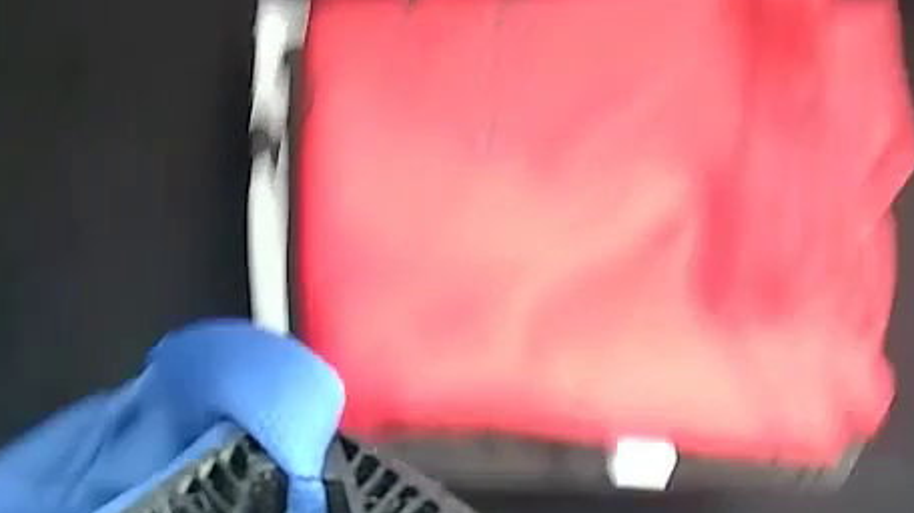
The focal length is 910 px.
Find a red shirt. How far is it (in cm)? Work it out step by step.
Position in the image: (586, 235)
Opposite edges: (249, 258), (896, 200)
Size in the image = sqrt((896 - 249)**2 + (258 - 200)**2) = 650 px
Physical size ~ 19.3 cm
Depth = focal length * physical size / size in the image = 910 * 19.3 / 650 = 27.0 cm
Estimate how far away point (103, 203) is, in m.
0.306
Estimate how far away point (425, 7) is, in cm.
27.1
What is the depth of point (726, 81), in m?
0.267
